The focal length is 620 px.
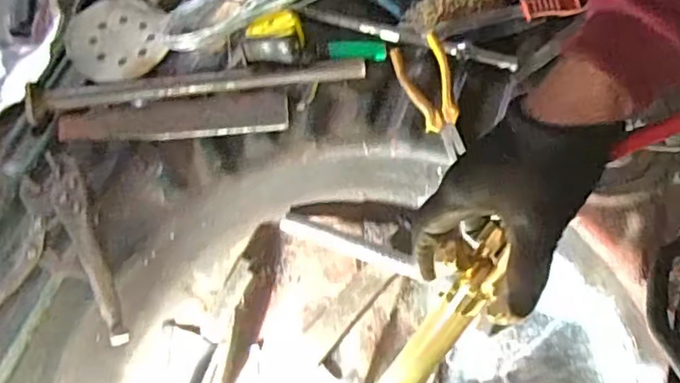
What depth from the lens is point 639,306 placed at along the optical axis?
2.010 ft

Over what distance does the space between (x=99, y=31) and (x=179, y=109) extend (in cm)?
14.9

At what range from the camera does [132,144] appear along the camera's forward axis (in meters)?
0.708

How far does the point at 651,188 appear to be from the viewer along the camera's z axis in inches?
25.49

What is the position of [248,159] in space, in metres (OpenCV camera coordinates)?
(-0.101, -0.037, 0.698)

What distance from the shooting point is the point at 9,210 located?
2.276 feet

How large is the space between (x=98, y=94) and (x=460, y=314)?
494 mm

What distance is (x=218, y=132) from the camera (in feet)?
2.302

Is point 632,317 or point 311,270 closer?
point 632,317

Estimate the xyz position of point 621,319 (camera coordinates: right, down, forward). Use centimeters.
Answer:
(30.6, 13.8, 65.8)

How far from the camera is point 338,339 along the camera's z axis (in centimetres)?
73.8

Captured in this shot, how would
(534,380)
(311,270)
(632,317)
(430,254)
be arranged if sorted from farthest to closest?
(311,270), (534,380), (632,317), (430,254)

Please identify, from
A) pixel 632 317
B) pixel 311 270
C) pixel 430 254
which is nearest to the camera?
pixel 430 254

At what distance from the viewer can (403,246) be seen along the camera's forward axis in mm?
799

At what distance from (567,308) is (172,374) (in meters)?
0.469

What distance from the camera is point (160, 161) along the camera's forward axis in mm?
705

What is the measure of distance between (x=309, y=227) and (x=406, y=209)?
131 millimetres

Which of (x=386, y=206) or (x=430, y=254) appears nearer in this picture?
(x=430, y=254)

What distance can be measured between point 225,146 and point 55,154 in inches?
7.32

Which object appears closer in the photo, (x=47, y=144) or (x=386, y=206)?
(x=47, y=144)

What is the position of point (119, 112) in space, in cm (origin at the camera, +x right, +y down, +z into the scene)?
(-24.8, -9.1, 71.2)

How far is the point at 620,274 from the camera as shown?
632mm

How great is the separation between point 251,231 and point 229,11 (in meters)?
0.273
